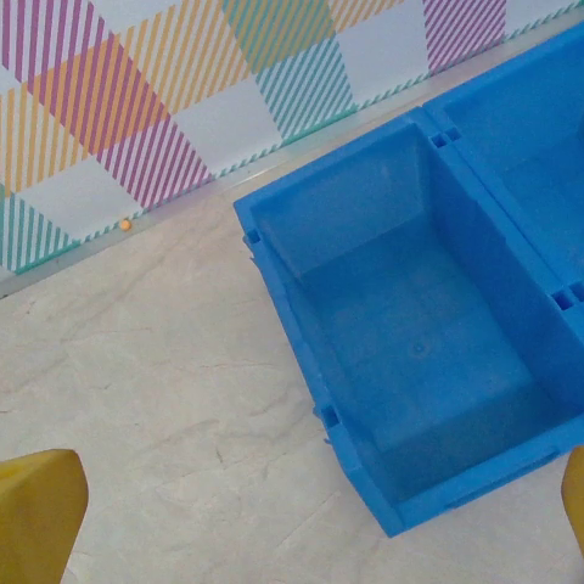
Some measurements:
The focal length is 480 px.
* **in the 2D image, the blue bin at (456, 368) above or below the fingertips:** Above
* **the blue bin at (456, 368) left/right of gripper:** Right
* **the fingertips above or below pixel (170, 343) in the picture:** Below
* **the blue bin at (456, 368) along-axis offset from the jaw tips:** 0.23 metres
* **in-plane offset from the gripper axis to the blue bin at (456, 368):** 0.10 metres to the right, 0.14 metres down
